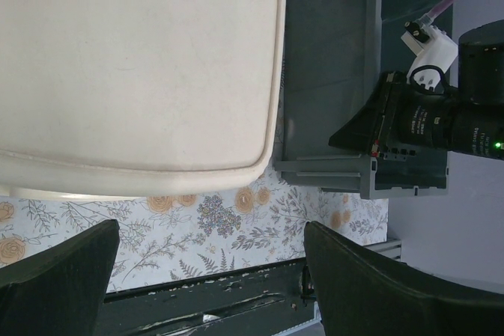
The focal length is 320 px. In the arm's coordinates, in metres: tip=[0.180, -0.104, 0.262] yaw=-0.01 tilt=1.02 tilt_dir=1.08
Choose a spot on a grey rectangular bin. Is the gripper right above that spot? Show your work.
Grey rectangular bin: at (339, 30)
Going straight down, the gripper lands at: (74, 197)
Error right in the picture ≈ 0.310 m
Error up in the picture ≈ 0.224 m
Picture right, in the arm's axes = (cos(yaw), sin(yaw)) = (cos(-0.01), sin(-0.01)) = (1.000, -0.010)
Picture up, in the arm's axes = (-sin(yaw), cos(yaw)) = (0.010, 1.000)
Move = error right × picture right + error up × picture up = 0.310 × (1.000, -0.010) + 0.224 × (0.010, 1.000) = (0.312, 0.221) m
Goal = tip + move = (0.180, -0.104) + (0.312, 0.221) = (0.492, 0.117) m
Distance to move = √(0.312² + 0.221²) = 0.382 m
Lined up (within 0.02 m)? 0.382 ≥ 0.02, so no
